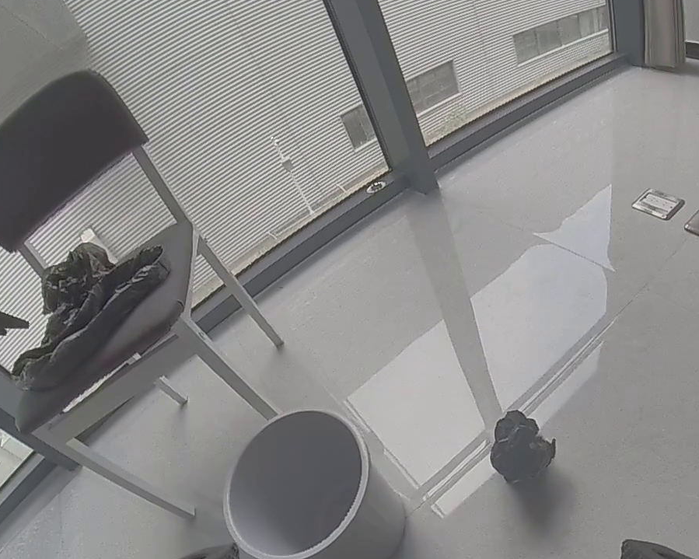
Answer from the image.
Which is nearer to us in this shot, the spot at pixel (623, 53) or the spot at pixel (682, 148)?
The spot at pixel (682, 148).
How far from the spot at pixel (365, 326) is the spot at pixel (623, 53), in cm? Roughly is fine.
204cm.
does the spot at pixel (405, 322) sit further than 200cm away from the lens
No.
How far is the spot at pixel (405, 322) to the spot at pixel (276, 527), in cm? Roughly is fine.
56cm.
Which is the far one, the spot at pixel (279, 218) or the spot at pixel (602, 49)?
The spot at pixel (602, 49).
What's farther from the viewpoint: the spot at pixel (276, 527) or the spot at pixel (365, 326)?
The spot at pixel (365, 326).
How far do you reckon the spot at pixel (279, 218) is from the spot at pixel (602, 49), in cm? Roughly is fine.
186cm.
